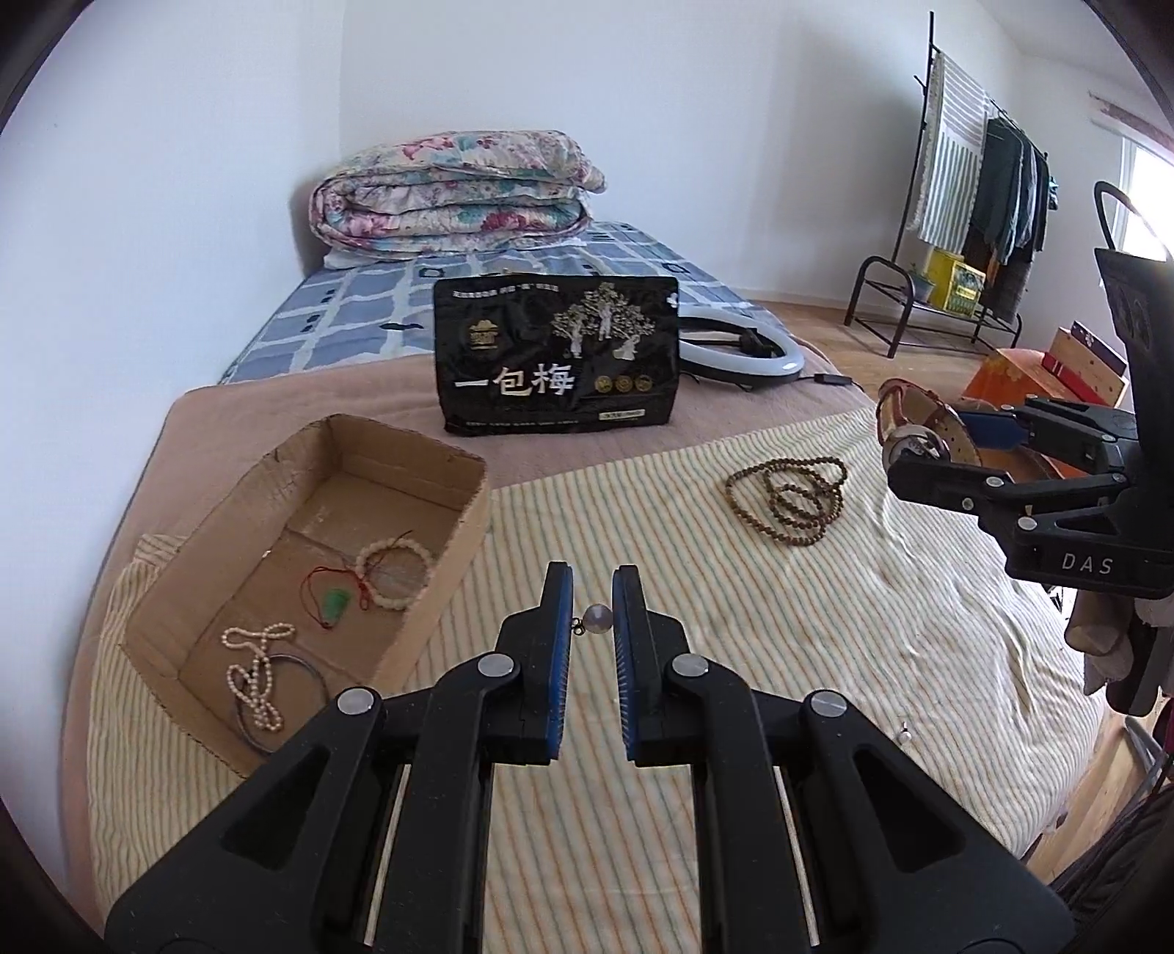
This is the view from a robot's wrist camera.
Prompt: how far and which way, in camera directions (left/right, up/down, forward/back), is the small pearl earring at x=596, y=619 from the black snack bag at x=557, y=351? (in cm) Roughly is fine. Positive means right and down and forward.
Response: +3, +15, -29

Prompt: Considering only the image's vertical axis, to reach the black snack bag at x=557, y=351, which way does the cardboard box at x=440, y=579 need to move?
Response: up

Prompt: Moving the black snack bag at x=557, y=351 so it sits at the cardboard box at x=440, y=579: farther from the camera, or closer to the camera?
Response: closer

